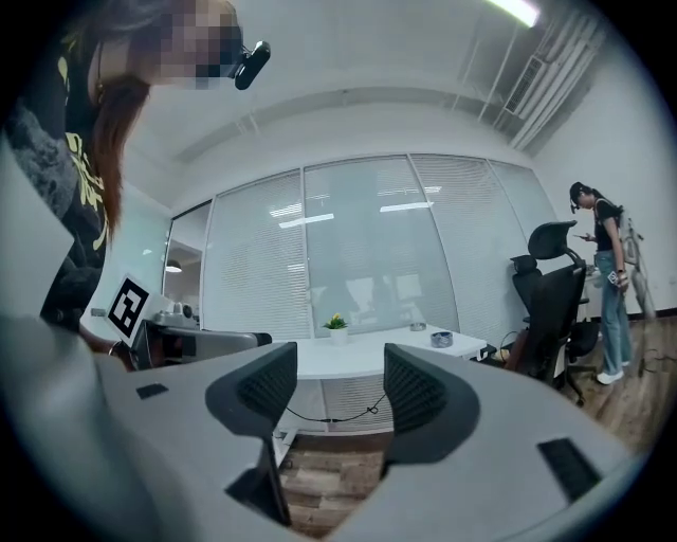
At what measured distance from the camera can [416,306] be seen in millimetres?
1078

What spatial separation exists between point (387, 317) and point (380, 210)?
0.85 metres

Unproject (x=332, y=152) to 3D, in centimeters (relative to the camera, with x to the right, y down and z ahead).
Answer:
(-7.1, -118.8, 143.4)

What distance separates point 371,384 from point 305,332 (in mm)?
604

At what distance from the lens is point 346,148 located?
4.696 ft

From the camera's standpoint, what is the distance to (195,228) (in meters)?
1.47

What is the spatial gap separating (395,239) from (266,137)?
6.915 ft

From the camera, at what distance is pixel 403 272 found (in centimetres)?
113.6

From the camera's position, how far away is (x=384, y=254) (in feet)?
3.86

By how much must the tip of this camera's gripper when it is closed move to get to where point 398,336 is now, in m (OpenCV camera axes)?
(0.345, 0.339, 0.740)

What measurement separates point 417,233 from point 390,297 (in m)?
0.56

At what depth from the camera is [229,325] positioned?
1.16 meters

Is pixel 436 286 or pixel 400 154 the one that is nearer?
pixel 436 286

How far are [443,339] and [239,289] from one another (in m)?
1.44

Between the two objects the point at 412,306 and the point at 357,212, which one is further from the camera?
the point at 357,212

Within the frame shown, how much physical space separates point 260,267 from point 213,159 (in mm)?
2066

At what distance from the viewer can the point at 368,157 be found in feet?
4.54

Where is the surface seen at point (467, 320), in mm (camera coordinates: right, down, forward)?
(982, 401, 1004)

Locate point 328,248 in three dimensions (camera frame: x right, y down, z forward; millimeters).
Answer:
(-86, -154, 1221)

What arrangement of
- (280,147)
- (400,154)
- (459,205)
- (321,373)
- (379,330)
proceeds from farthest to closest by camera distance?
(280,147)
(400,154)
(459,205)
(379,330)
(321,373)

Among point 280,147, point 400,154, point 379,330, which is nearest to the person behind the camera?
point 379,330

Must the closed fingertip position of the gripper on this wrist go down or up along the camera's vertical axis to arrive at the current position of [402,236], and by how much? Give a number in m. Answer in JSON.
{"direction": "up", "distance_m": 0.302}

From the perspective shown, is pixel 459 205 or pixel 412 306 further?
pixel 459 205

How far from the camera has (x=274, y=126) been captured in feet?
5.52

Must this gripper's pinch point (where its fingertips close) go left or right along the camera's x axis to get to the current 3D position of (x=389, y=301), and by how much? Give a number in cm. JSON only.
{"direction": "right", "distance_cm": 36.7}

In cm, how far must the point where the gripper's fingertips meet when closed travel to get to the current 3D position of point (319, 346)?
83.5

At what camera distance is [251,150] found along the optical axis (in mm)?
1607
